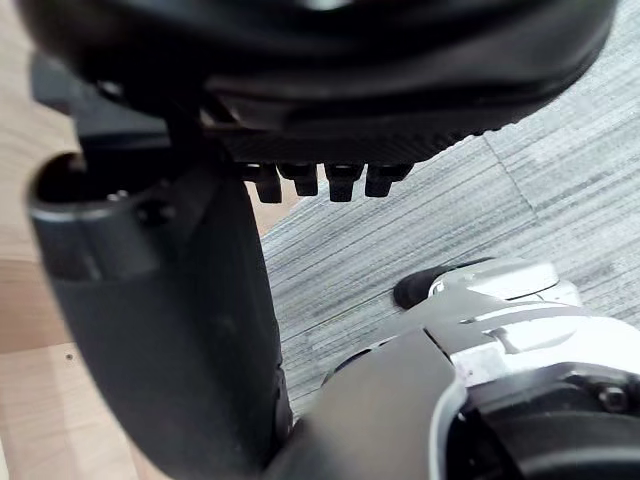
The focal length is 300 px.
Looking at this photo, what's the depth of point 422,412?
(A) 0.06 meters
(B) 0.13 meters
A

Looking at this photo, what's the depth of point 442,392?
(A) 0.07 meters
(B) 0.04 meters
A

Looking at this photo, what's the depth of point 527,145?
(A) 0.15 meters
(B) 0.53 meters
(C) 0.99 meters
(D) 0.29 meters
B

Looking at this photo, what's the depth of point 609,104?
(A) 0.50 meters
(B) 0.85 meters
(C) 2.44 meters
(D) 1.44 meters
A

Looking at this photo, what's the depth of point 24,53?
(A) 0.20 meters
(B) 0.12 meters
A

